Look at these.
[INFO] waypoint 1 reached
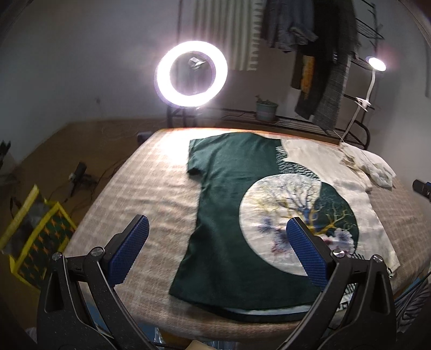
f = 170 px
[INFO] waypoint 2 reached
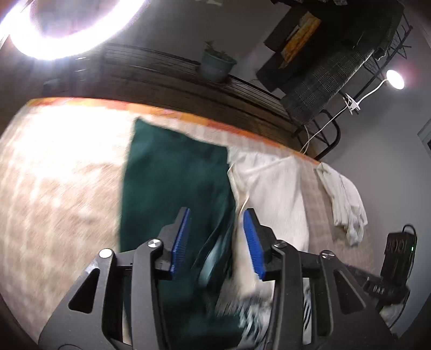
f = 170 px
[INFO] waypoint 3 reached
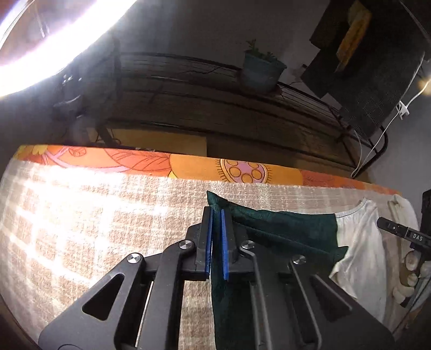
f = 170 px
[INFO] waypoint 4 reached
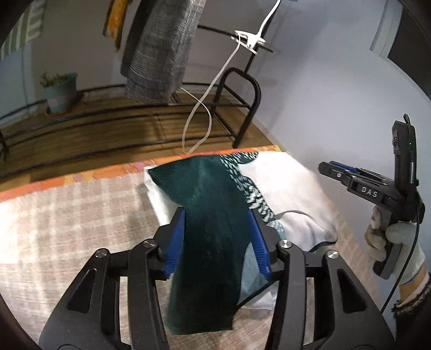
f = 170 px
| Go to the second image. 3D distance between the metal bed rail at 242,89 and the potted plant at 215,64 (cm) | 21.4 |
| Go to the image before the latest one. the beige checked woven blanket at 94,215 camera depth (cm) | 10.9 |
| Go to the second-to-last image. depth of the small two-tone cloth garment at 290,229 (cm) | 13.8 |
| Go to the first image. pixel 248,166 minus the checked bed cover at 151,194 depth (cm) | 7.9 |
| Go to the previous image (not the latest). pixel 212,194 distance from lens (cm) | 14.2 |
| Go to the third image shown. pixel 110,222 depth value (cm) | 11.0 |
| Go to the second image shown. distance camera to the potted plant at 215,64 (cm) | 56.0 |
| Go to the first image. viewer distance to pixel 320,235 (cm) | 25.6 |
